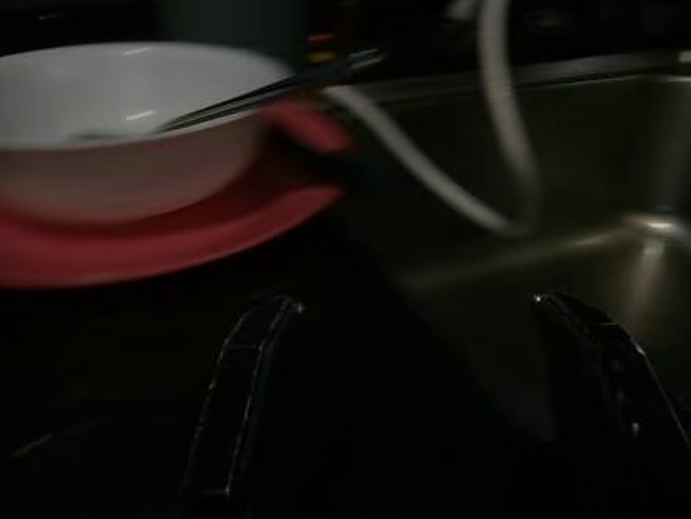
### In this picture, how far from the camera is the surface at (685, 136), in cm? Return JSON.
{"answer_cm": 61.1}

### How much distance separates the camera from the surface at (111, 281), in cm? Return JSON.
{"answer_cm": 22.1}

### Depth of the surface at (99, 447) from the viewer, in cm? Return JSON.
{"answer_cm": 17.7}

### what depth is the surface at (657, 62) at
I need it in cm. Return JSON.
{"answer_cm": 61.8}

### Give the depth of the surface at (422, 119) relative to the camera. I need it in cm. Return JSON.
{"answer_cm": 52.0}

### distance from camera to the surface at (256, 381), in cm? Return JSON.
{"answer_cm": 8.1}

